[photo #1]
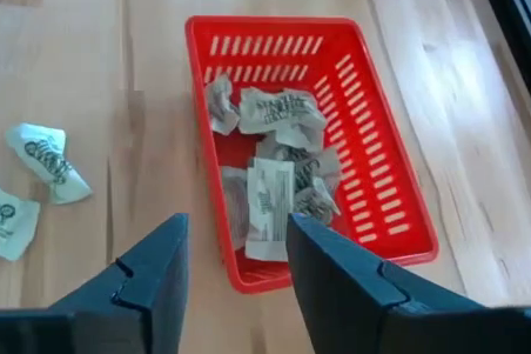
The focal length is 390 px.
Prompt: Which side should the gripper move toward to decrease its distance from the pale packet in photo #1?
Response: left

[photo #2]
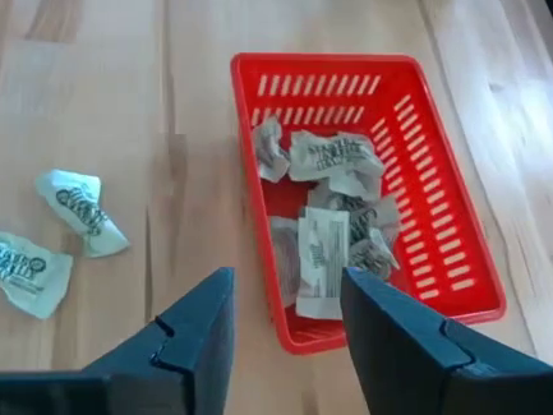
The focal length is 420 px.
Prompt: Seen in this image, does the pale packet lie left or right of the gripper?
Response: left

